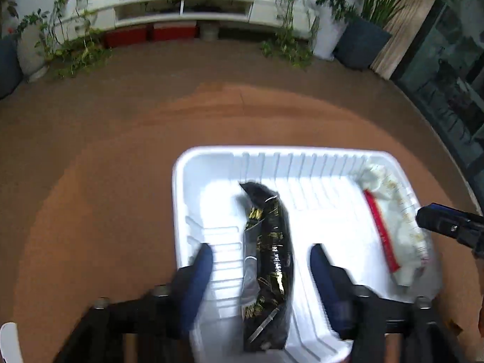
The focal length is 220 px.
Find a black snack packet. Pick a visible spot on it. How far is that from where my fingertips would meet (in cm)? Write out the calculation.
Where the fingertips would meet: at (260, 251), depth ~ 13.1 cm
Black snack packet: at (267, 263), depth ~ 13.5 cm
Forward = object depth - fingertip depth = 13.5 - 13.1 = 0.4 cm
Right of the fingertips ~ 0.4 cm
Down from the fingertips ~ 0.9 cm
Distance = sqrt(forward**2 + right**2 + down**2) = sqrt(0.4**2 + 0.4**2 + 0.9**2) = 1.1 cm
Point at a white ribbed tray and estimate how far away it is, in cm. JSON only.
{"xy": [203, 164], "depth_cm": 18.1}
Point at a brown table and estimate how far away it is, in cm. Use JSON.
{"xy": [90, 197], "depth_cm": 17.3}
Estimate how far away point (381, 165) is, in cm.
24.3
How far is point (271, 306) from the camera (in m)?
0.12
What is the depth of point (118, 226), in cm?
16.9
